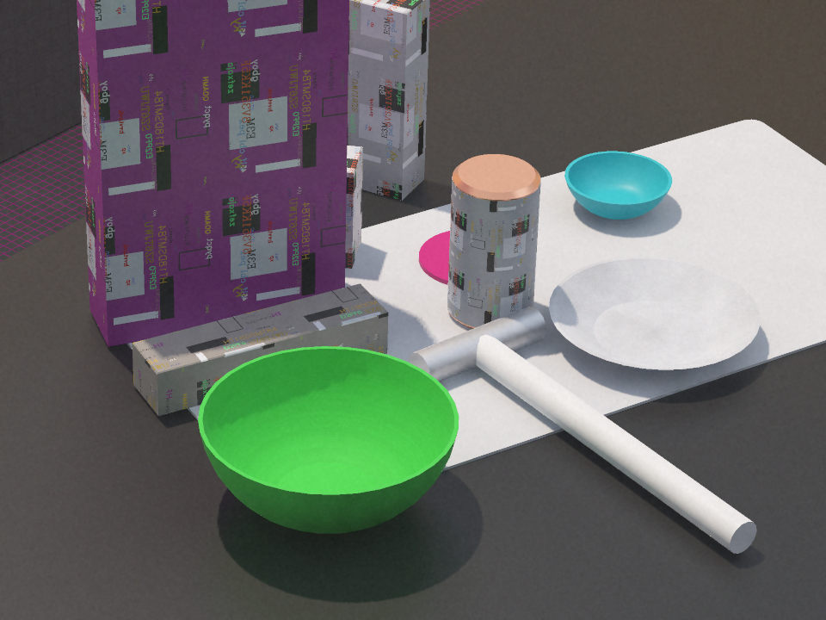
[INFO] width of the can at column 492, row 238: 0.06 meters
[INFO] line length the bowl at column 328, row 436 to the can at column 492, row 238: 0.21 meters
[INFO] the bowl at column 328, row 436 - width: 0.17 meters
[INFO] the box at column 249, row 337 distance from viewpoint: 2.00 meters
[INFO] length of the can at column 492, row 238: 0.13 meters
